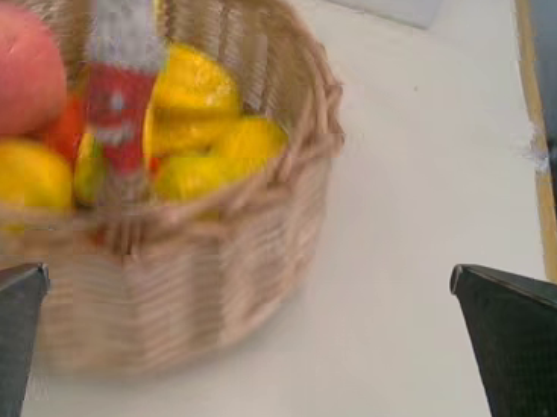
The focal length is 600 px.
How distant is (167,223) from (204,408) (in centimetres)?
11.2

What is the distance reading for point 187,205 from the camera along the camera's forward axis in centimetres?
18.8

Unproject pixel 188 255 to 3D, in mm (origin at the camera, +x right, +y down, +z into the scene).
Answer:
(-30, 15, 194)

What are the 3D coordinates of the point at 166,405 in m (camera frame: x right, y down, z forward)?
(-0.049, 0.087, 0.256)

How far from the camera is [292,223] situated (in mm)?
239

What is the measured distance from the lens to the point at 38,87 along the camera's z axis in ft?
0.840

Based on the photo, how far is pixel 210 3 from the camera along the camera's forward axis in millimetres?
322

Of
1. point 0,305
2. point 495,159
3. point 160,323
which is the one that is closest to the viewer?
point 0,305

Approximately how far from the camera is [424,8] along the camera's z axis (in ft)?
1.683

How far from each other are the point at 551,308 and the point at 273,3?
0.254 metres

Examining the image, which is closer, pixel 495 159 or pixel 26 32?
pixel 26 32

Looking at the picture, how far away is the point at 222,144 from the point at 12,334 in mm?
214

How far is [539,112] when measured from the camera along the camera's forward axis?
1.555ft

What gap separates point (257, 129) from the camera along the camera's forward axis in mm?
298

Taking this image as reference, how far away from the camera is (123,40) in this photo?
16.2 cm

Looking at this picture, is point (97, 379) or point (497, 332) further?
point (97, 379)

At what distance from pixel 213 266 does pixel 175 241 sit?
24 mm

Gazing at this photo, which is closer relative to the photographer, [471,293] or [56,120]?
[471,293]

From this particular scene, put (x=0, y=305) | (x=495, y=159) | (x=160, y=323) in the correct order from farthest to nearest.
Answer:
(x=495, y=159) → (x=160, y=323) → (x=0, y=305)

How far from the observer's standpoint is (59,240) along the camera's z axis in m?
0.180

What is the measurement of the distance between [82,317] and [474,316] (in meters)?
0.151

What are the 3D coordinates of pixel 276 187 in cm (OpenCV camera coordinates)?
(-0.1, -0.8, 21.8)

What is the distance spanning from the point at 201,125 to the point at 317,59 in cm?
6.4
